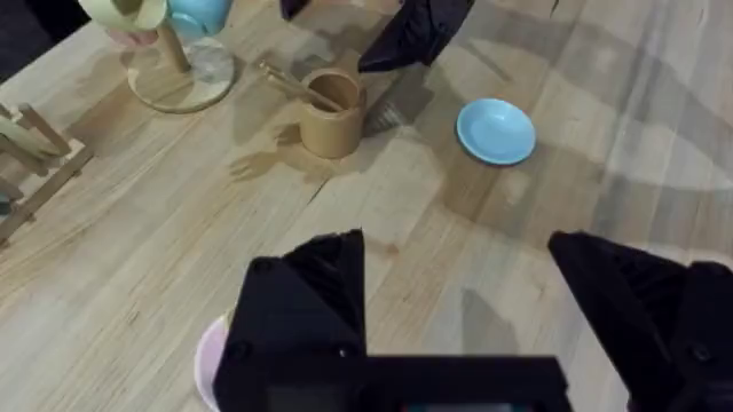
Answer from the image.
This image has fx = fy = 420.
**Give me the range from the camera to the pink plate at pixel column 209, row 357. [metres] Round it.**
0.30

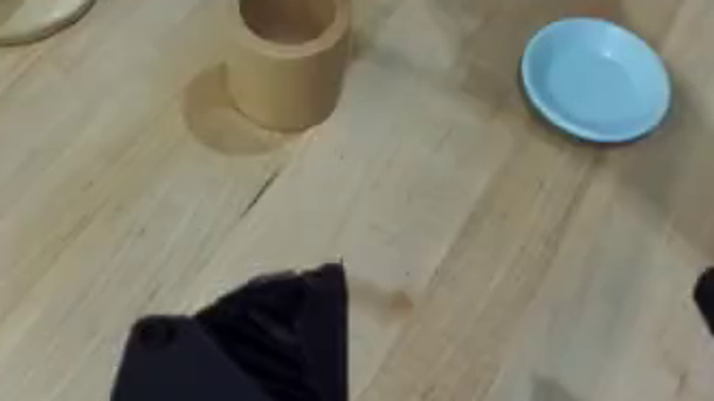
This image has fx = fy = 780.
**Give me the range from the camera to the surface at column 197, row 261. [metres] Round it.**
0.35

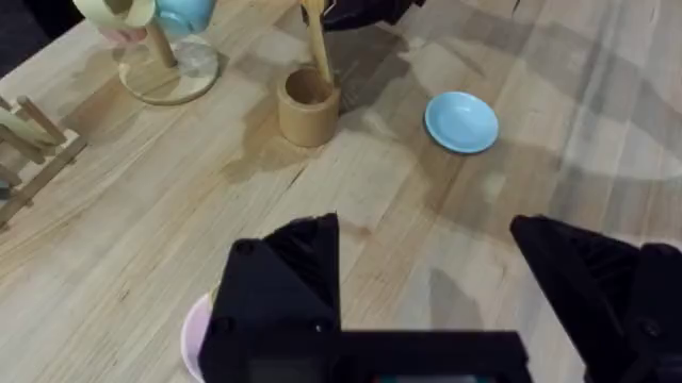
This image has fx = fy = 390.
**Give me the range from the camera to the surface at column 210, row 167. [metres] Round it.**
0.37

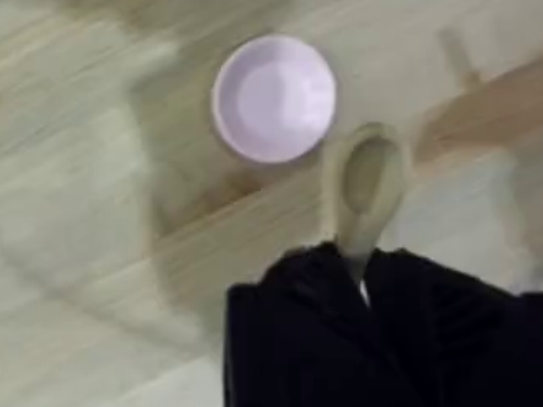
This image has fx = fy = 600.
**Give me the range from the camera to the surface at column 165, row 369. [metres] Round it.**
0.42

